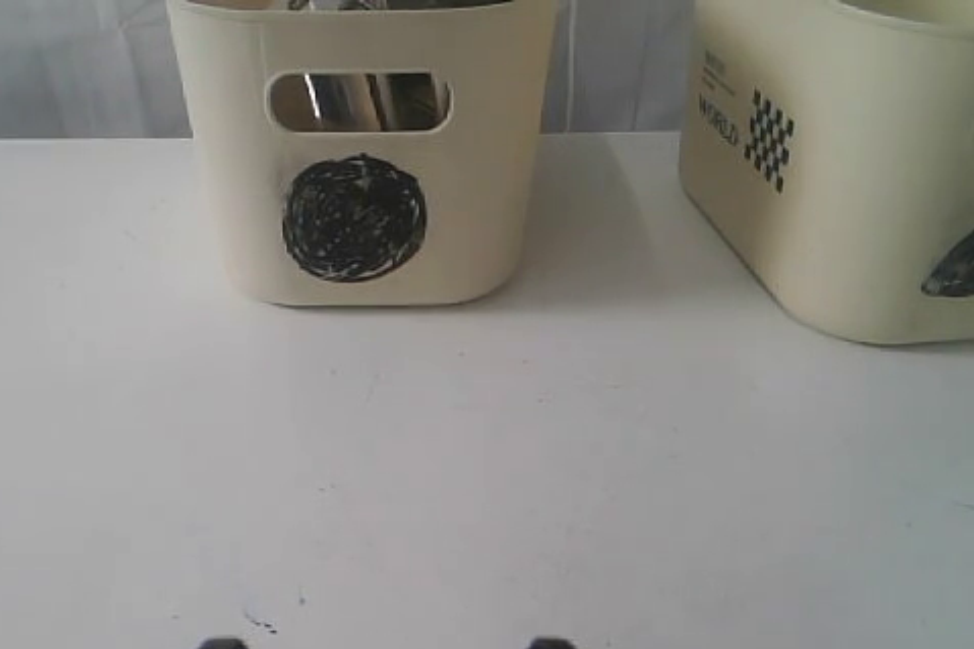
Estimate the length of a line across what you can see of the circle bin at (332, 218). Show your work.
Actual size ≈ 15.6 cm
Edges: (198, 152), (535, 152)
Size in the image = 535 − 198 = 337 px
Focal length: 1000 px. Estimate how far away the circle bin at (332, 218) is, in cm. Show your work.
Distance = focal length × actual size / size in the image = 1000 × 15.6 / 337 = 46.3 cm
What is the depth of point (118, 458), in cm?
40.9
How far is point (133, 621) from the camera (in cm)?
33.4
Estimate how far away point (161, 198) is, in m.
0.617
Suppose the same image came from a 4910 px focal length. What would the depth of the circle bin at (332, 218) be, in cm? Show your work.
Distance = focal length × actual size / size in the image = 4910 × 15.6 / 337 = 227.3 cm
